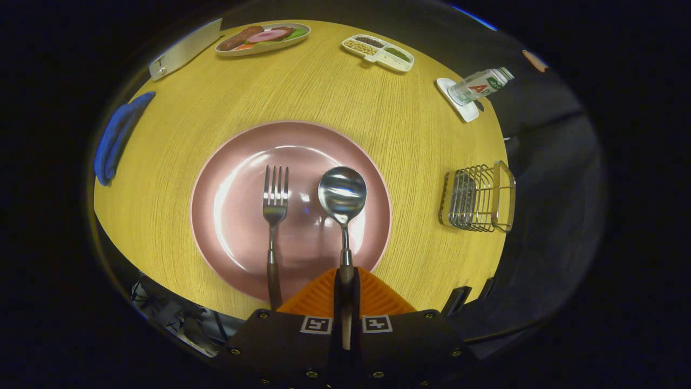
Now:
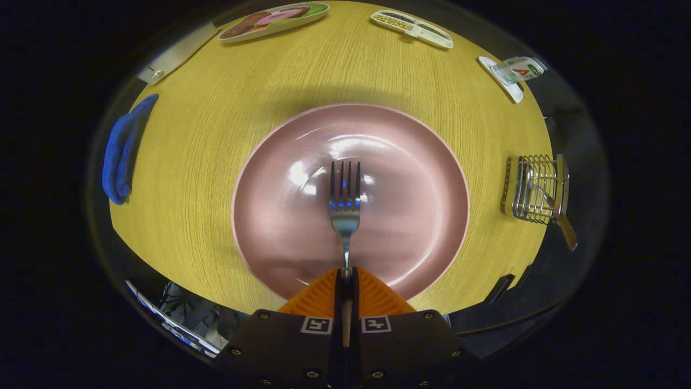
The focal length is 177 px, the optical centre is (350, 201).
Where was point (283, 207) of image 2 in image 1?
[231, 202]
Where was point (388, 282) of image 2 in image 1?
hidden
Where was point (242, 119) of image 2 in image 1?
[214, 128]
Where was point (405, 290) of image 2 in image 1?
hidden
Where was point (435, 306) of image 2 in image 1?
hidden
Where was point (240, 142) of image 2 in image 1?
[208, 146]
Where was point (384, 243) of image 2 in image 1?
[312, 239]
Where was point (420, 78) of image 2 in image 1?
[364, 102]
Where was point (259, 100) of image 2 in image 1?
[229, 114]
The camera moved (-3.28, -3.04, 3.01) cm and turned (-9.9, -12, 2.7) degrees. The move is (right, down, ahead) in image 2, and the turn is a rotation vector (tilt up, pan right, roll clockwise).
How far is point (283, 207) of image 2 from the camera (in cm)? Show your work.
Match in image 1: (231, 202)
Lens distortion: too large to triangulate
Depth by eye ≈ 14.3 cm
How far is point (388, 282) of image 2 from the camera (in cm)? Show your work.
Match in image 1: hidden, so can't triangulate
Depth by eye ≈ 16.5 cm
